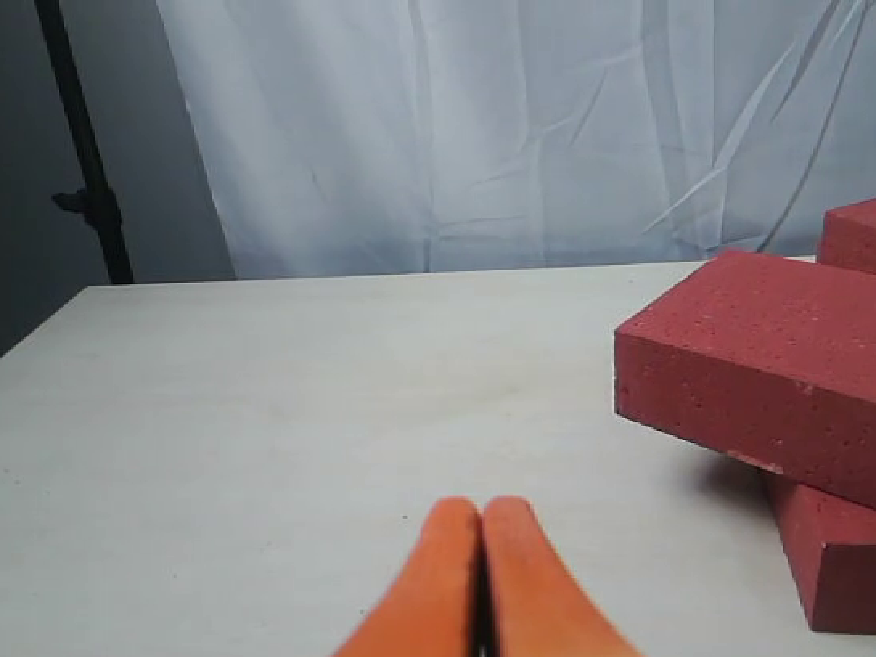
sideways move to the tilted brick located at (828, 376) ... 5 in to the right
the tilted brick located at (828, 376) axial distance ahead of gripper ... 7 in
